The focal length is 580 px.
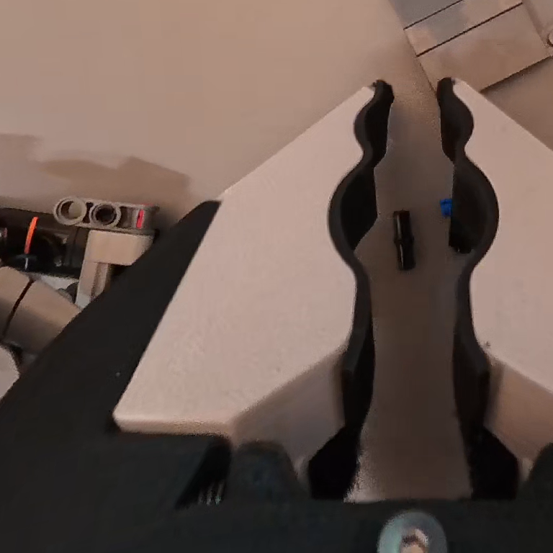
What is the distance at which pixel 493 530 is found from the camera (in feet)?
0.175

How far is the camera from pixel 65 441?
0.240 feet

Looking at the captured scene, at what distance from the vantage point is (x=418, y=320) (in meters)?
0.165

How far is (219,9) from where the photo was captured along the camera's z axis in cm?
15.9

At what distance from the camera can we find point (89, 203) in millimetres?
163

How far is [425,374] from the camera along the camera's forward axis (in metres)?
0.168

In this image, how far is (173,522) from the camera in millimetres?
61

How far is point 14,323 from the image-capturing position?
0.149 metres

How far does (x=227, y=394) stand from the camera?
0.240ft
